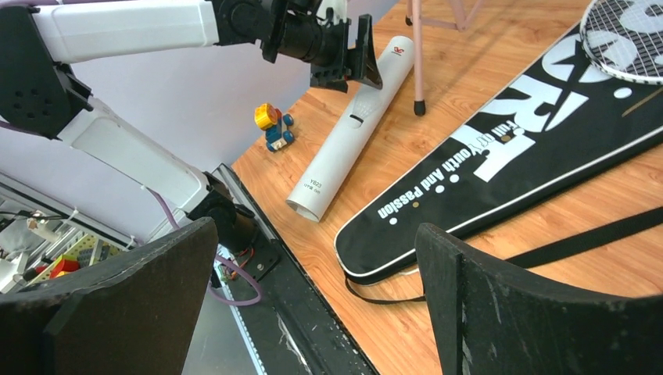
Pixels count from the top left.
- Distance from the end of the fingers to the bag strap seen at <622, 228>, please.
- about 0.356 meters
